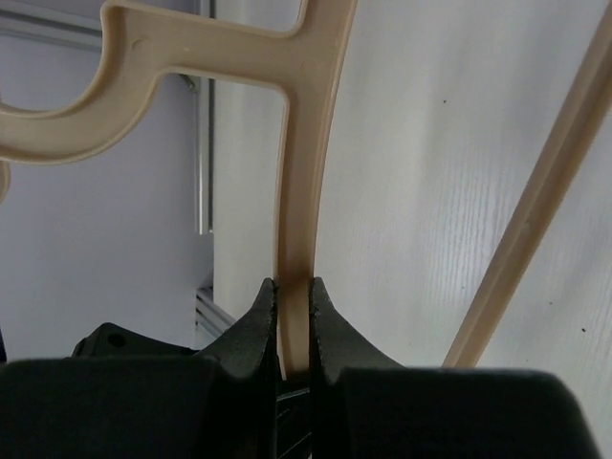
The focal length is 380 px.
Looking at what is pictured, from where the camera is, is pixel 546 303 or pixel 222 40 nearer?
pixel 222 40

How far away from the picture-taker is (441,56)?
0.995 feet

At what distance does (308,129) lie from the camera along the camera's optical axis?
0.409 ft

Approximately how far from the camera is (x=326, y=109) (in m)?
0.123

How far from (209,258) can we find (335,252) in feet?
1.354

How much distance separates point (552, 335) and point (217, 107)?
567 mm

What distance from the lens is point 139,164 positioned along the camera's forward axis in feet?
2.109

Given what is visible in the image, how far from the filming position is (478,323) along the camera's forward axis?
0.296 meters

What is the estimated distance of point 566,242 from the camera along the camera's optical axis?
0.244 metres

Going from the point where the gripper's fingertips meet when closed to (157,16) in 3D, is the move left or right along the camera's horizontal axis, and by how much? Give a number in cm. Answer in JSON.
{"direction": "left", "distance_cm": 4.0}

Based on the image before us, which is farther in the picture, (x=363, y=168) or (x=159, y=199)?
(x=159, y=199)

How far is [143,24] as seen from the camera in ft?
0.362

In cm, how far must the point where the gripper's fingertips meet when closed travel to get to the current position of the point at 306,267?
1.0

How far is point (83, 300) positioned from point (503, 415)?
0.732 meters

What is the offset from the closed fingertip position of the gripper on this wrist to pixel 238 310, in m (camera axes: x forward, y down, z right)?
(0.477, 0.109, -0.109)

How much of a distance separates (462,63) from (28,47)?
1.879ft

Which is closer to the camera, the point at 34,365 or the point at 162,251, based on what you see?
the point at 34,365

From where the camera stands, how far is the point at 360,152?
0.383 m

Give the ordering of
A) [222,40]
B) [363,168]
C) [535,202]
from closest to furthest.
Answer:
[222,40] < [535,202] < [363,168]

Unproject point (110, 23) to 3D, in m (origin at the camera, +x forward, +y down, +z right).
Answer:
(0.110, -0.062, -0.058)

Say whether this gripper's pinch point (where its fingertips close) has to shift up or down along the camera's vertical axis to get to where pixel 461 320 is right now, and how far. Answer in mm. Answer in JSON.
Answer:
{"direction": "down", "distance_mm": 53}

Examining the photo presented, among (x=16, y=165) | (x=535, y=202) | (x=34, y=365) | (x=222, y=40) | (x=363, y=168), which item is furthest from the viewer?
(x=16, y=165)

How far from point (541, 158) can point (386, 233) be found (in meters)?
0.148

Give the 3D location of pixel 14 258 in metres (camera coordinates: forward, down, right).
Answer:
(0.564, 0.039, -0.443)

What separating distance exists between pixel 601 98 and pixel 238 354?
263mm

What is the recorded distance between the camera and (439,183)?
31.4 cm

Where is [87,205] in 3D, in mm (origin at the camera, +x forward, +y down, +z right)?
(608, -45, -357)
